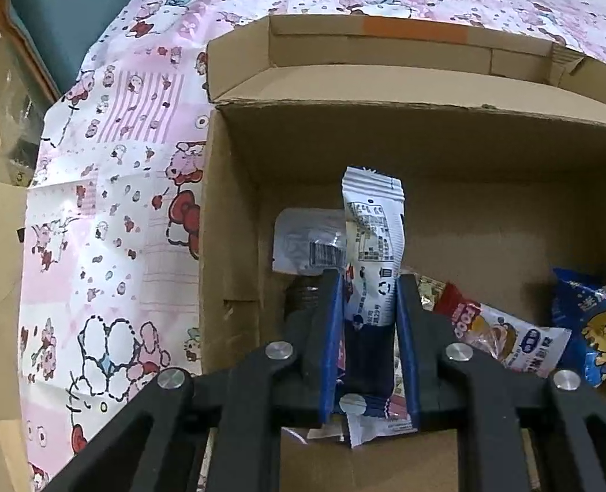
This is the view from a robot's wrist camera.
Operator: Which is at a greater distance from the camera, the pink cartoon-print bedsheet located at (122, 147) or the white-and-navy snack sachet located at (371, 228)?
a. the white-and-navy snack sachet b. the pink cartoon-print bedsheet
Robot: b. the pink cartoon-print bedsheet
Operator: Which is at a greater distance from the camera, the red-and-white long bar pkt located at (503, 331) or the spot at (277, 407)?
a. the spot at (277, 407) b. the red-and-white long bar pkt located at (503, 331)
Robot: b. the red-and-white long bar pkt located at (503, 331)
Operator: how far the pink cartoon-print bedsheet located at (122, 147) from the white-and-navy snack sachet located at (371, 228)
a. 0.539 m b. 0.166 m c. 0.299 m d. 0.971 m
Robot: c. 0.299 m
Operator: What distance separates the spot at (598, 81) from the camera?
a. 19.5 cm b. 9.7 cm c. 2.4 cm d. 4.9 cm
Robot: a. 19.5 cm
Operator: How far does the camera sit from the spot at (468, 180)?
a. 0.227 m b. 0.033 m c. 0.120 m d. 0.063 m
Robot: a. 0.227 m
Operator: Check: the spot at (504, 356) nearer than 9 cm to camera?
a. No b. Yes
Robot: a. No
